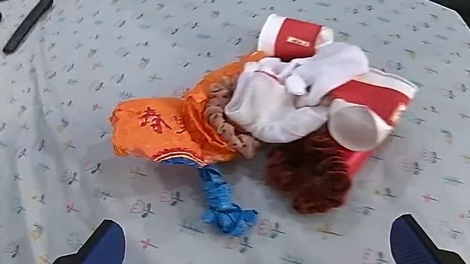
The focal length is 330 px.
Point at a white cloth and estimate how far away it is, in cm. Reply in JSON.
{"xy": [261, 105], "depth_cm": 29.8}
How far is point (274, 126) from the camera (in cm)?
30.0
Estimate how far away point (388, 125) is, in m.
0.279
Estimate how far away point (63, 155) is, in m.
0.331
